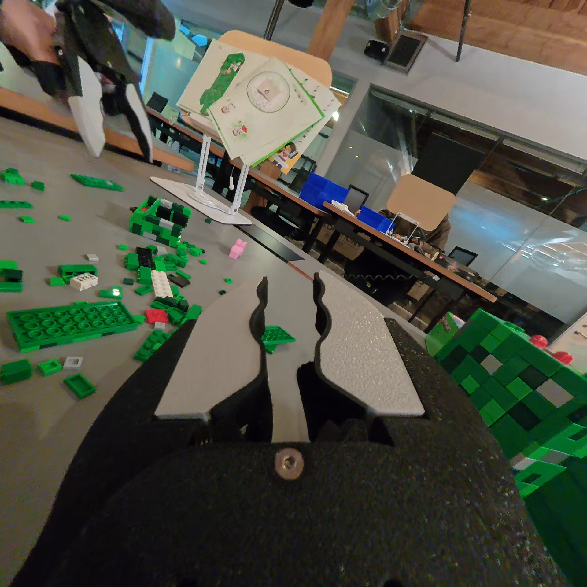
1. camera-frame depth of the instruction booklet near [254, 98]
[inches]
Approximately 19.1 inches.
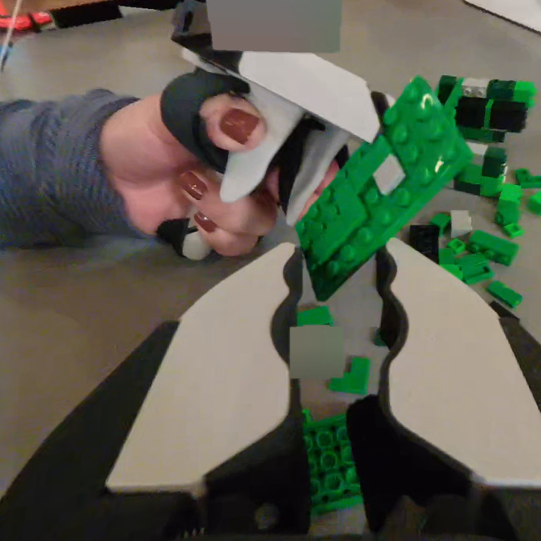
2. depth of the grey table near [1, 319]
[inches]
Approximately 10.0 inches.
